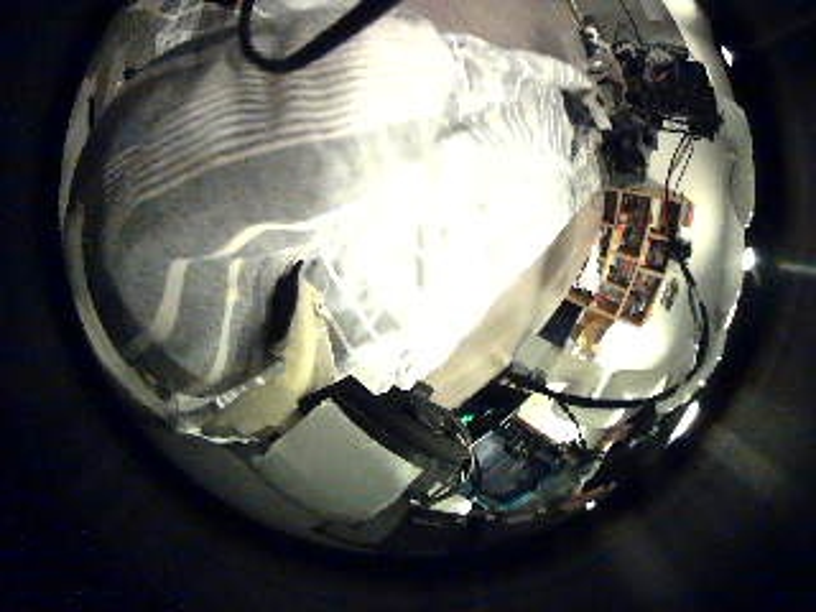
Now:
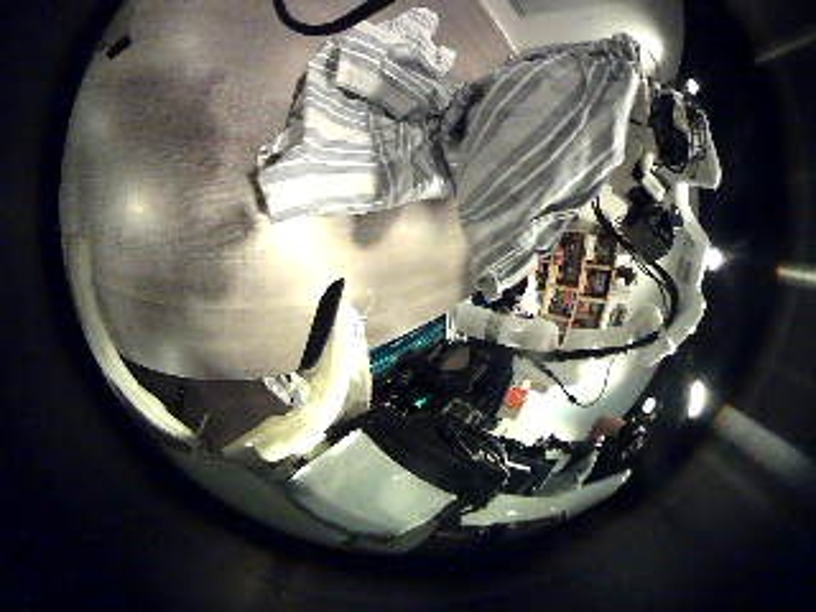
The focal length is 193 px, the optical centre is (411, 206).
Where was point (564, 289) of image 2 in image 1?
[625, 257]
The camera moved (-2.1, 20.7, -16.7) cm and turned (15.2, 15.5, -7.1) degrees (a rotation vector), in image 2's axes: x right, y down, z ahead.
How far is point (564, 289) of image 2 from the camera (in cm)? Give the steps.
Same point in image 1: (625, 257)
Lens distortion: too large to triangulate
Estimated depth ~ 174.2 cm
